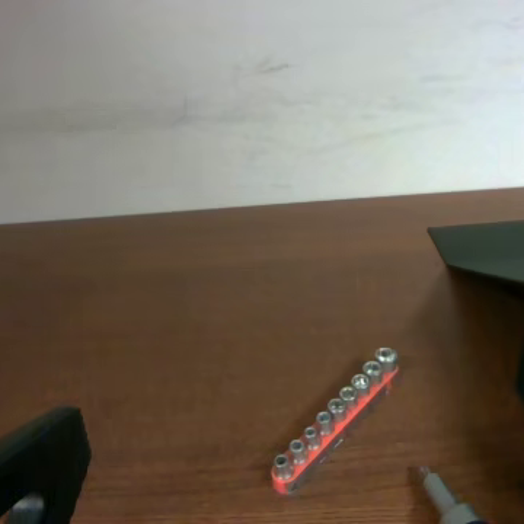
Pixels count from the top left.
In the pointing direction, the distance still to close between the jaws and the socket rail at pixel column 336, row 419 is 0.15 metres.
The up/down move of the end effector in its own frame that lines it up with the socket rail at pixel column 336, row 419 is 0.14 metres down.
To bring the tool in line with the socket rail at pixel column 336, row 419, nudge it right.
